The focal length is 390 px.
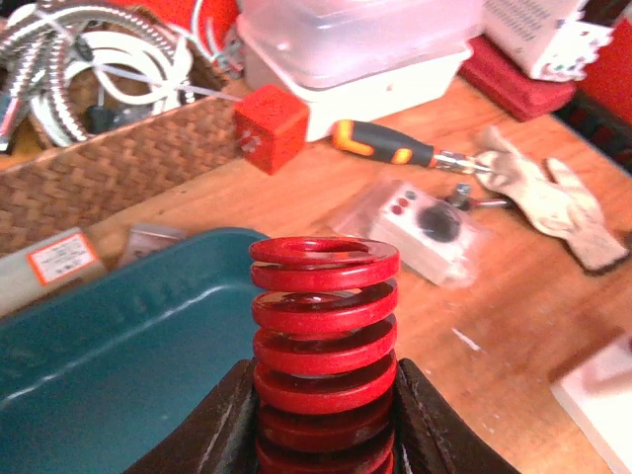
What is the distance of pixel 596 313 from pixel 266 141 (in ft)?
1.20

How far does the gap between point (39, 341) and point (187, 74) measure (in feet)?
0.79

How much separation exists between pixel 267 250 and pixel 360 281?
0.02 meters

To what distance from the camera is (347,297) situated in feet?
0.24

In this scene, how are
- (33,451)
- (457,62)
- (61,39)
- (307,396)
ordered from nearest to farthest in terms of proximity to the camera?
(307,396) < (33,451) < (61,39) < (457,62)

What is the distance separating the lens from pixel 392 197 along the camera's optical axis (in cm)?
36.5

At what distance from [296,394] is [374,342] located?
1.7cm

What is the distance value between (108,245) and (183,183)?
94 millimetres

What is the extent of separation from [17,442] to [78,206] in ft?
0.55

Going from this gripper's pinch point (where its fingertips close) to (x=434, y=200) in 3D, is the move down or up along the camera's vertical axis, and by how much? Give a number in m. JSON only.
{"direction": "up", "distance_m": 0.071}

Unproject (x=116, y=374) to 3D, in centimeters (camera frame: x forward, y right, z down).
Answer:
(27.1, -14.7, 9.4)

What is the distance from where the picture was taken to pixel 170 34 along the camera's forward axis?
350 mm

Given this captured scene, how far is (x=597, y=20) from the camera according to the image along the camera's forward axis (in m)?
0.48

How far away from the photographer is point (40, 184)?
27.4 cm

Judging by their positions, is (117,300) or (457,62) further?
(457,62)

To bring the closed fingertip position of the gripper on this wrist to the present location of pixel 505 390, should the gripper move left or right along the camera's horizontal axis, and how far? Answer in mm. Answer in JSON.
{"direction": "right", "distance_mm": 150}

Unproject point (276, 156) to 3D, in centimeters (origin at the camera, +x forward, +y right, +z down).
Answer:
(38.6, -4.7, -8.5)

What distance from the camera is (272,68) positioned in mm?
400

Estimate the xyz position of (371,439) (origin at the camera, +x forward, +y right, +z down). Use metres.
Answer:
(0.075, 0.010, 0.039)

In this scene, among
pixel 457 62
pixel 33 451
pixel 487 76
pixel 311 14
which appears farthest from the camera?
pixel 487 76

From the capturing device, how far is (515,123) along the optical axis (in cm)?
54.1

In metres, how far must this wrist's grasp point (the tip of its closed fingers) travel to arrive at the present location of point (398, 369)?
0.02

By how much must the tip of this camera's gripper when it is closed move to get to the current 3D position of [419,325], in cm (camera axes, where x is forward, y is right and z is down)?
(24.1, 8.4, 3.9)

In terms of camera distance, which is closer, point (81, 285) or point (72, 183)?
point (81, 285)

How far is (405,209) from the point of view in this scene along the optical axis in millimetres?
356

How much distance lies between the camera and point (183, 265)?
280 millimetres

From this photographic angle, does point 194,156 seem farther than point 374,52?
No
